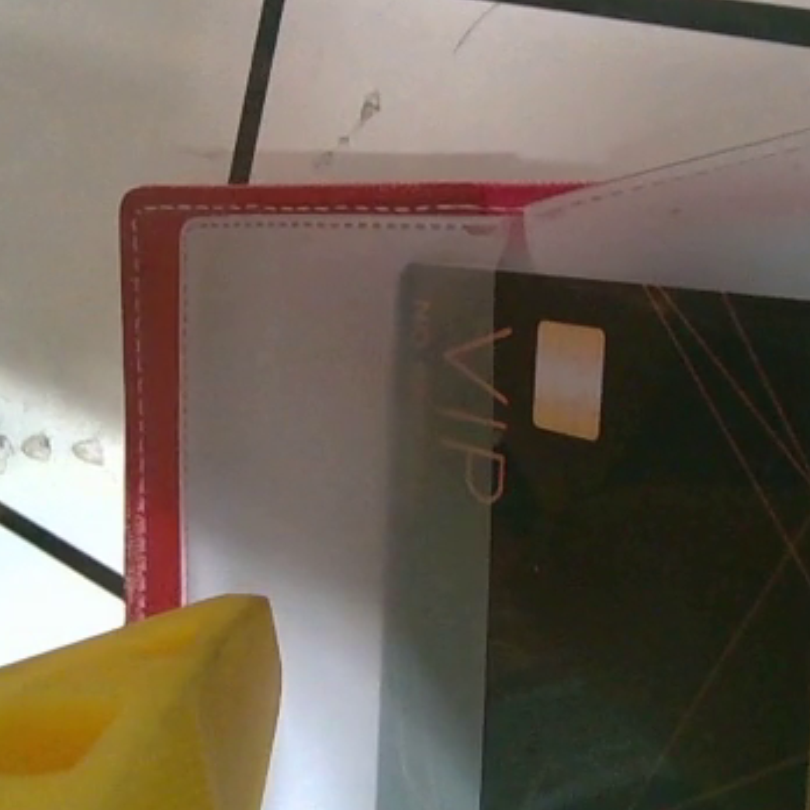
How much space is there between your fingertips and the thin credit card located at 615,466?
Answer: 2.1 cm.
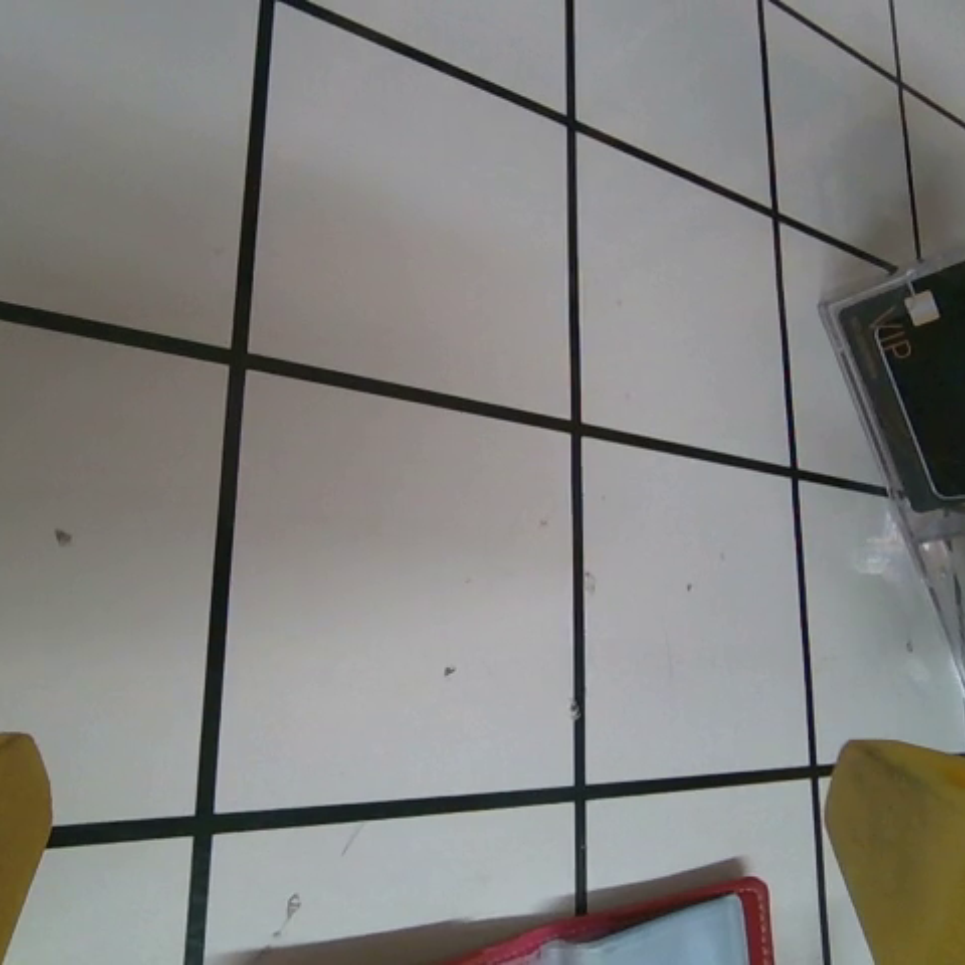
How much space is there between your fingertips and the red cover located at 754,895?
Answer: 18.7 cm.
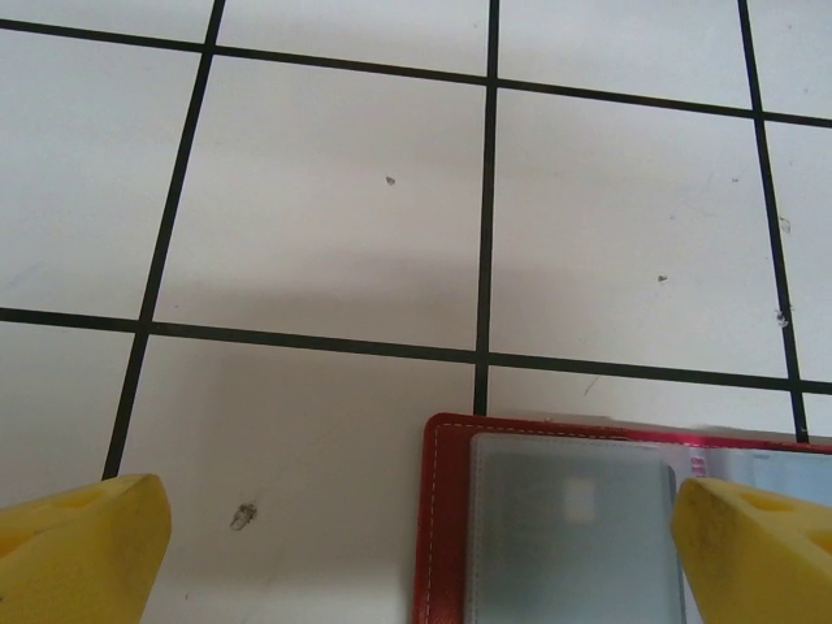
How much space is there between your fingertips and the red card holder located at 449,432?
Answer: 5.4 cm.
